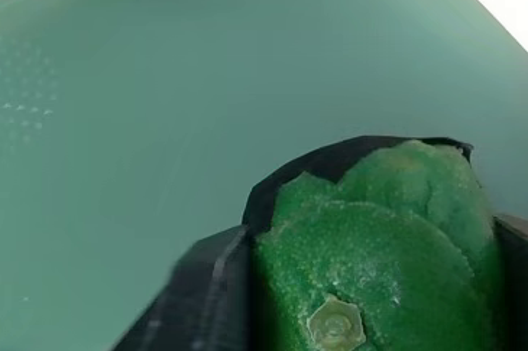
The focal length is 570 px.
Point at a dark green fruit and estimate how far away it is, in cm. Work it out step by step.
Position in the image: (376, 298)
Edges: (262, 310), (502, 295)
Size in the image = √((502 − 262)² + (310 − 295)²) = 240 px
Physical size ≈ 3.7 cm
Distance = focal length × physical size ÷ size in the image = 570 × 3.7 ÷ 240 = 8.8 cm
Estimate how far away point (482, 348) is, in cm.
8.3
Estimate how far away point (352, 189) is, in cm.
9.2
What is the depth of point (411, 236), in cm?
8.4
